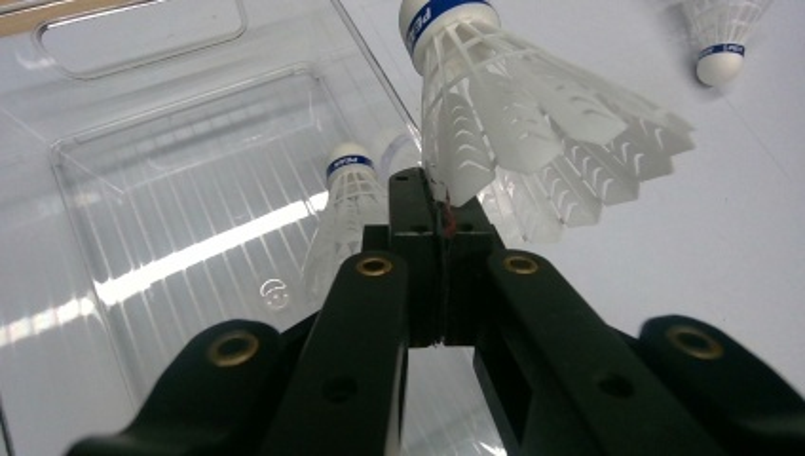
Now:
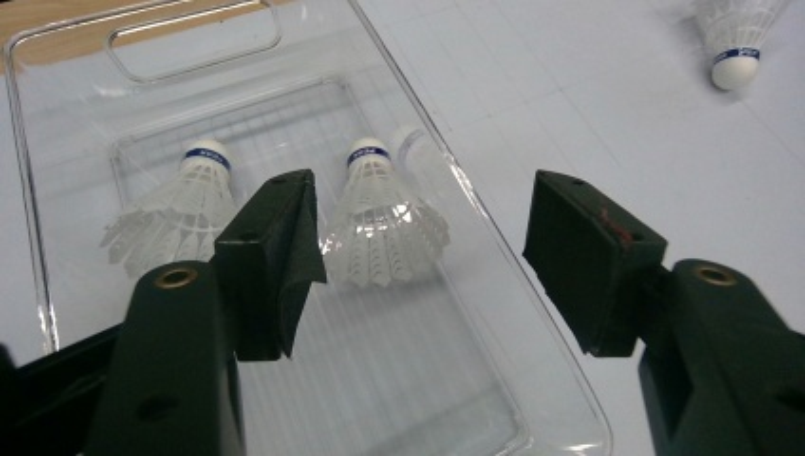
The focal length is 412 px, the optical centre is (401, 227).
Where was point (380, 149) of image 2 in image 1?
[363, 157]
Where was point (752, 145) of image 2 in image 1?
[732, 143]
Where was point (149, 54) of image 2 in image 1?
[89, 36]
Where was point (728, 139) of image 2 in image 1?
[709, 138]
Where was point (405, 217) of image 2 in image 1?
hidden
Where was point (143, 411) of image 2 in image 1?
on the gripper
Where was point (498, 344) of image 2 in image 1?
hidden
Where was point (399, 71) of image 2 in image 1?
[378, 61]
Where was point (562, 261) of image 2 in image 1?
on the gripper
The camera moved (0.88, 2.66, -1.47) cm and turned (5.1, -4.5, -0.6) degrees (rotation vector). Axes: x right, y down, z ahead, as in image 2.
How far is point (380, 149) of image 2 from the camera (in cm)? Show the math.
Same point in image 1: (363, 157)
Lens distortion: small
With the camera's turn undone = (363, 157) rotated by (-5.1, 4.5, 0.6) degrees = (396, 194)
Disparity in y = 194 - 149 = 45 px
Pixels from centre = 194 - 227 = -33 px
Depth = (focal length * move down - pixels from centre * move ahead) / disparity = (412 * 2.66 - (-33) * (-1.47)) / 45 = (1095.92 - 48.51) / 45 = 1047.41 / 45 = 23.3 cm
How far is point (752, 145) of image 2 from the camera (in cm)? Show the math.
Same point in image 1: (732, 143)
Lens distortion: small
With the camera's turn undone = (732, 143) rotated by (-5.1, 4.5, 0.6) degrees = (784, 180)
Disparity in y = 180 - 145 = 35 px
Pixels from centre = 180 - 227 = -47 px
Depth = (focal length * move down - pixels from centre * move ahead) / disparity = (412 * 2.66 - (-47) * (-1.47)) / 35 = (1095.92 - 69.09) / 35 = 1026.83 / 35 = 29.3 cm
